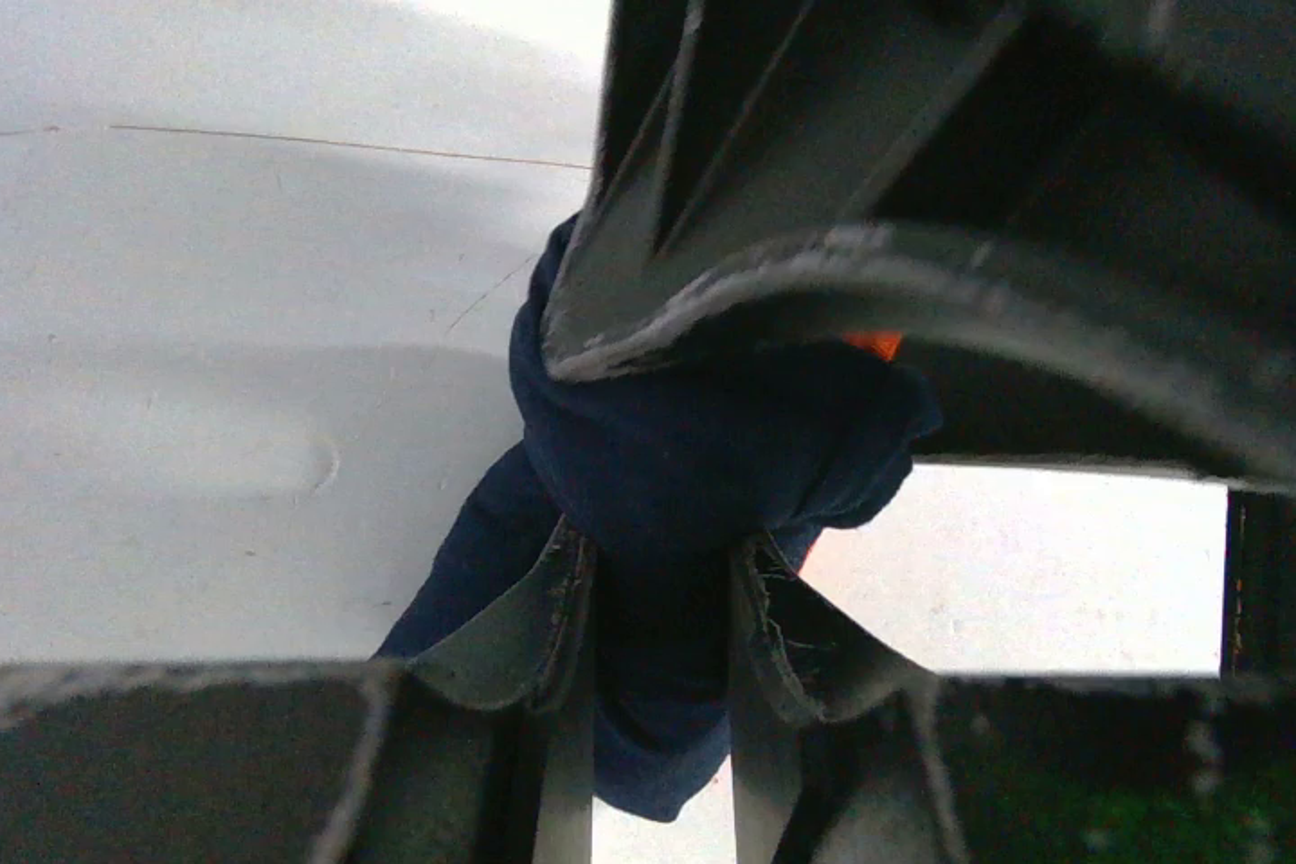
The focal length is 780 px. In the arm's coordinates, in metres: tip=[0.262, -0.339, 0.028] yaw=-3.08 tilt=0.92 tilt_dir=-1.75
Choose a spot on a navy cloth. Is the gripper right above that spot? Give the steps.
Navy cloth: pixel (737, 445)
Where the gripper would land: (674, 532)
Offset right in the picture ≈ -0.003 m
Offset up in the picture ≈ 0.016 m
Picture right, in the arm's axes = (cos(yaw), sin(yaw)) = (cos(-3.08), sin(-3.08)) = (-0.998, -0.062)
Picture up, in the arm's axes = (-sin(yaw), cos(yaw)) = (0.062, -0.998)
Move = offset right * picture right + offset up * picture up = -0.003 * (-0.998, -0.062) + 0.016 * (0.062, -0.998) = (0.004, -0.016) m
Target = tip + move = (0.262, -0.339) + (0.004, -0.016) = (0.266, -0.355) m
Length of the move = sqrt(0.004^2 + (-0.016)^2) = 0.016 m
Lined up (within 0.02 m)? 0.016 < 0.02, so yes
